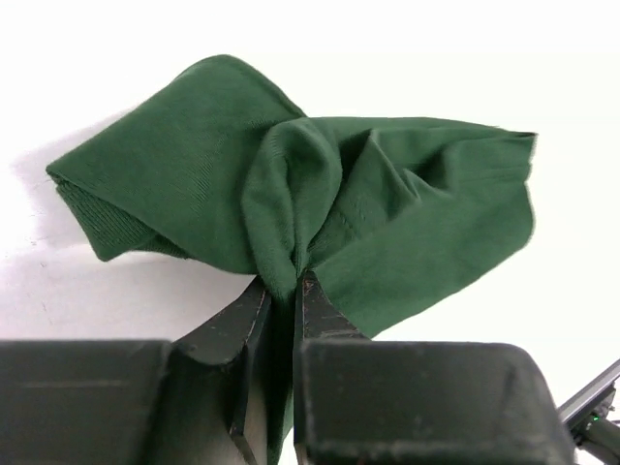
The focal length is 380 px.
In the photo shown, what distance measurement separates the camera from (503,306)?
1.161 ft

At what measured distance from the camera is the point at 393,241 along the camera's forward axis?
0.20 m

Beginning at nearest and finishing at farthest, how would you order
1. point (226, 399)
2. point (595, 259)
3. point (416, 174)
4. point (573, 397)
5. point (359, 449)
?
point (359, 449) < point (226, 399) < point (416, 174) < point (595, 259) < point (573, 397)

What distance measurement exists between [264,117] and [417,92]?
10.9 cm

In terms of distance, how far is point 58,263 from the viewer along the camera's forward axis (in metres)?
0.14

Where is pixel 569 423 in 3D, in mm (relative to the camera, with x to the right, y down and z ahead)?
(416, 293, 588)

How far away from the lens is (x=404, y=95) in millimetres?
208

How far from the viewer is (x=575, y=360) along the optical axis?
20.74 inches

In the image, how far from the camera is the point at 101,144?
0.12 metres

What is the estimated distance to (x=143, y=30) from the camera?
5.40 inches

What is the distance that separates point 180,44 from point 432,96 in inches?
5.62

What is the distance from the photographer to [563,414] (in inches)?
22.32

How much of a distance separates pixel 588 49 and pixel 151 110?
1.092 ft

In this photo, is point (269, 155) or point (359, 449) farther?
point (269, 155)

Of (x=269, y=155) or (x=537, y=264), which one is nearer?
(x=269, y=155)

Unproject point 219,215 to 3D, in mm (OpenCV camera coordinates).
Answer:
(-30, -8, 139)

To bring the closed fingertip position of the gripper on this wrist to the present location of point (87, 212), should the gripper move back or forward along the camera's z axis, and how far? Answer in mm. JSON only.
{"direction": "back", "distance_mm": 27}

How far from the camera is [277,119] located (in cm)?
14.8

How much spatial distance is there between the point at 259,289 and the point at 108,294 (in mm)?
79

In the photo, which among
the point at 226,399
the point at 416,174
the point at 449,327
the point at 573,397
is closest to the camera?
the point at 226,399

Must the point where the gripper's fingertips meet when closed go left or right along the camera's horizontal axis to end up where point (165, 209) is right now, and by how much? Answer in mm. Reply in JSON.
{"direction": "left", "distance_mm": 42}

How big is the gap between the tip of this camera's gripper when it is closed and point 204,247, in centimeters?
3.5

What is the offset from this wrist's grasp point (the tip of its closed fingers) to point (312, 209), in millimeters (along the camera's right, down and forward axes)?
(9, -27, 0)

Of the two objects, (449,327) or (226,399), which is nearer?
(226,399)

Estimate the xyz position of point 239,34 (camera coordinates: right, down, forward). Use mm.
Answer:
(-26, -83, 155)

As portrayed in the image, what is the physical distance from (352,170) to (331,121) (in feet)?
0.07

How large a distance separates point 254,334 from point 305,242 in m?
0.07
